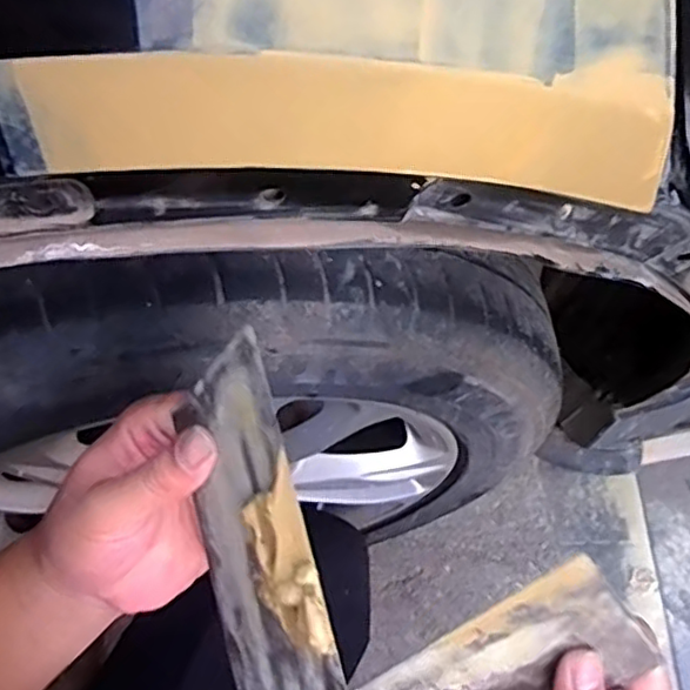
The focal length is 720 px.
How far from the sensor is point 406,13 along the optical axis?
0.214 m

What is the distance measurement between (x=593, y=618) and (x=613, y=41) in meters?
0.223

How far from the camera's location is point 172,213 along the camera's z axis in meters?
0.275

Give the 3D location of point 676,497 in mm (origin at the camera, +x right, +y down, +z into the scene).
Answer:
(541, 249, 1159)

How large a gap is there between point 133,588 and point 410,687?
0.139 m

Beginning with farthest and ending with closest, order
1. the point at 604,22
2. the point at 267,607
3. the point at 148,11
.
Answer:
the point at 267,607 > the point at 604,22 > the point at 148,11

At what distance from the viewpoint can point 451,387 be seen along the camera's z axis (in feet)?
1.680

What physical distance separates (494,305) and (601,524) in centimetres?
78.2

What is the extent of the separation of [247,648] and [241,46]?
0.230 metres

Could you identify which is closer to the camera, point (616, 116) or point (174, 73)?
point (174, 73)

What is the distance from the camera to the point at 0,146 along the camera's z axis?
0.738ft

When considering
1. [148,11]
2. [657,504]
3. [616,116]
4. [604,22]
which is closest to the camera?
[148,11]

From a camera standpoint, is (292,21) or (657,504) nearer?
(292,21)

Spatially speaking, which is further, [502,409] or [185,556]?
[502,409]

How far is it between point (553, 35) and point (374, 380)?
0.916ft

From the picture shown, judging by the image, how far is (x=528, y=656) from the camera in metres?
0.316

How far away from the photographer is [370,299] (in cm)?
43.6

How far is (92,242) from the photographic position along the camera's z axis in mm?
279

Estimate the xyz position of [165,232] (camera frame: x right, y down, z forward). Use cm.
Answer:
(-6.9, -4.3, 28.2)

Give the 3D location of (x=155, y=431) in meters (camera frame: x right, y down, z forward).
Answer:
(-0.084, 0.039, 0.327)

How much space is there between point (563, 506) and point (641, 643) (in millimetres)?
892

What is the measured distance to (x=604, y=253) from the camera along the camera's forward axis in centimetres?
36.8

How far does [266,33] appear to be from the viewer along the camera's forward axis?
20.9 centimetres
